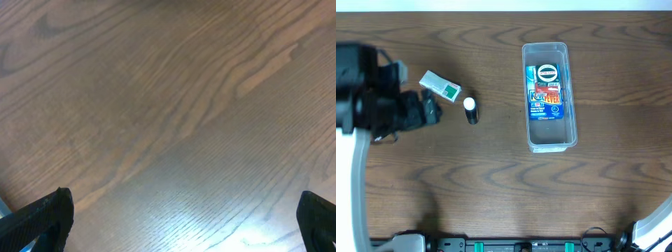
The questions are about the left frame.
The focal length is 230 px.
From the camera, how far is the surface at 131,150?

364 millimetres

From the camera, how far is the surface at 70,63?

369 millimetres

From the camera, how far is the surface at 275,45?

335 millimetres

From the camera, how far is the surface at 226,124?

347 millimetres

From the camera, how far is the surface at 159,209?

362 millimetres

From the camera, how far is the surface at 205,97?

349 millimetres

